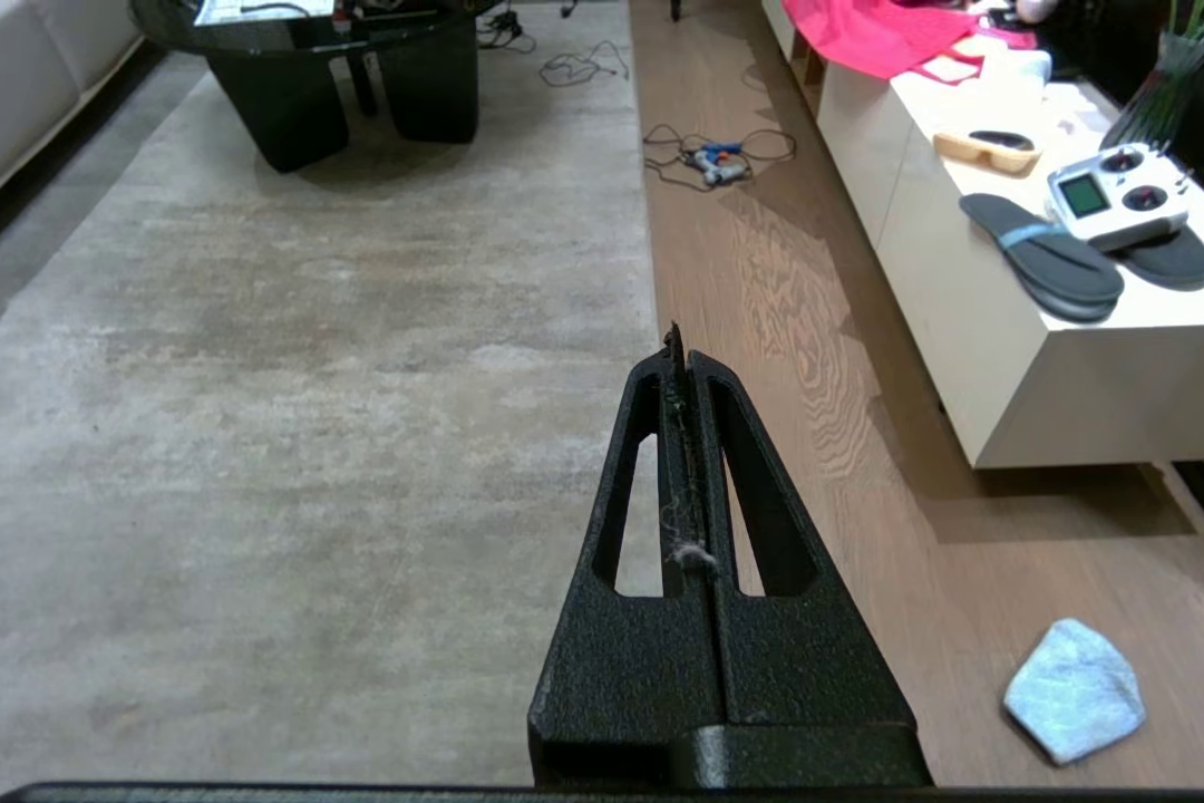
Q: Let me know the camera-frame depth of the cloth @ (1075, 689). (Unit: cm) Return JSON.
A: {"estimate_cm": 94.5}
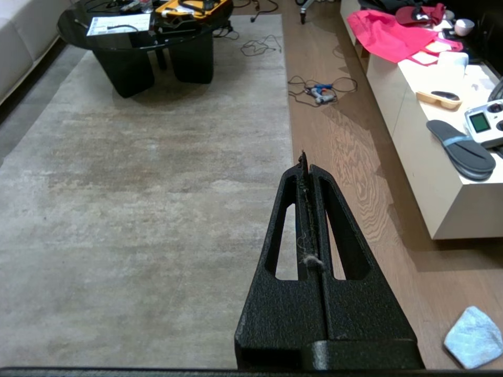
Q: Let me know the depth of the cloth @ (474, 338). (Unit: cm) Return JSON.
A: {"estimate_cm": 102.7}
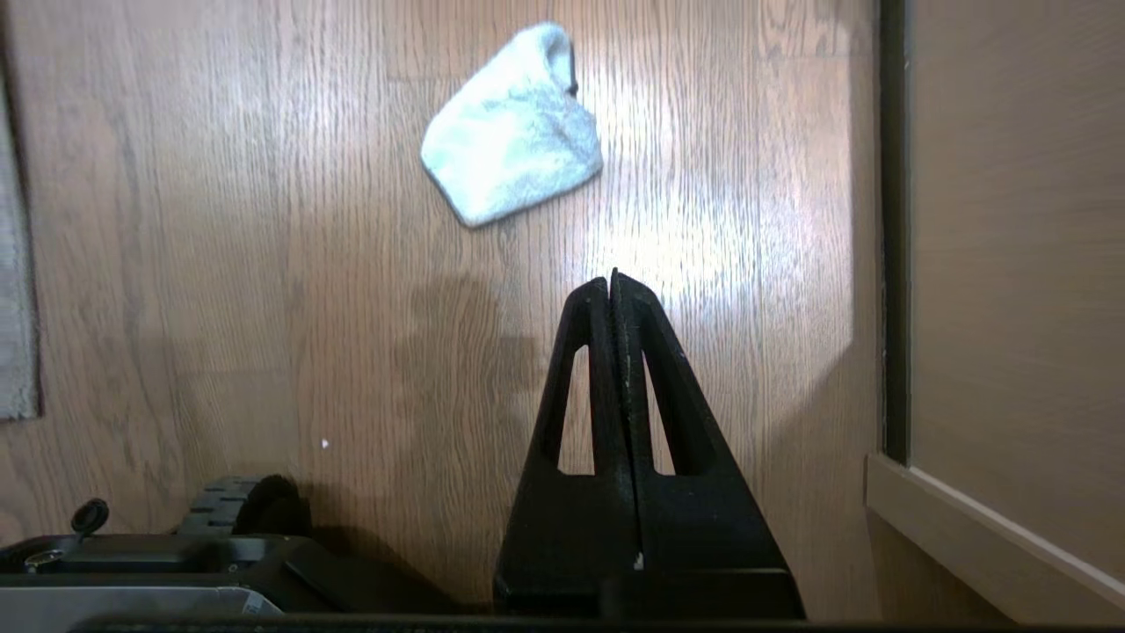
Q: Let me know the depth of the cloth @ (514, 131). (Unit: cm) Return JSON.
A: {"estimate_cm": 53.1}
